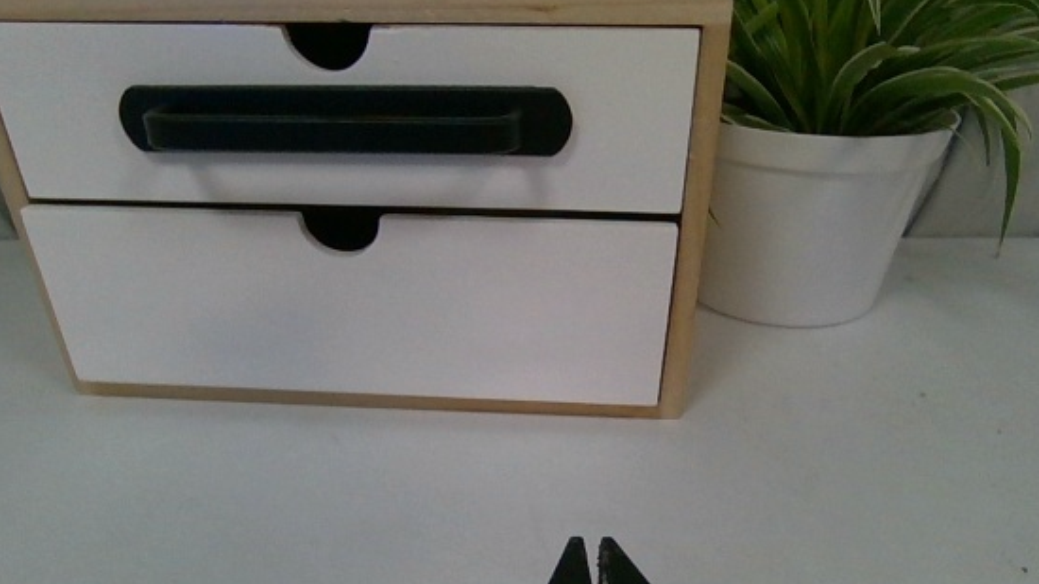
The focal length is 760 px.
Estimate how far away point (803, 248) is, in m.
0.478
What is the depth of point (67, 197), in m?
0.370
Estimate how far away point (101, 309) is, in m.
0.403
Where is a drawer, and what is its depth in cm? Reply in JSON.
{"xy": [626, 80], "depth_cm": 32.2}
